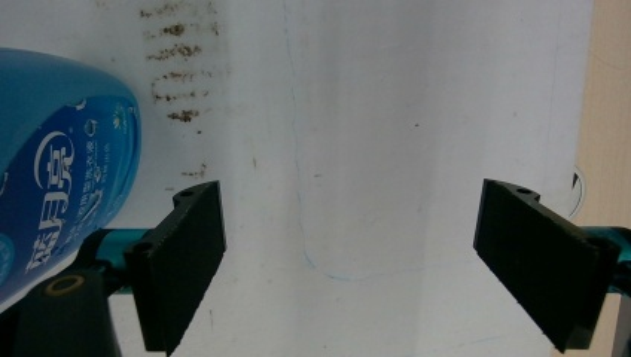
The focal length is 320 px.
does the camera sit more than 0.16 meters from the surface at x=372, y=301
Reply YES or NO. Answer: YES
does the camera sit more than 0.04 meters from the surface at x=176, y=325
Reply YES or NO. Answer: YES
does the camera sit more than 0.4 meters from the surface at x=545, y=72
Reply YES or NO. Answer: NO
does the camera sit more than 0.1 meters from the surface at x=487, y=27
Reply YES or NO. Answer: YES
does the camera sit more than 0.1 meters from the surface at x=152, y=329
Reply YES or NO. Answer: NO
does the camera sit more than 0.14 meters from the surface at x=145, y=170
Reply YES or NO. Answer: YES
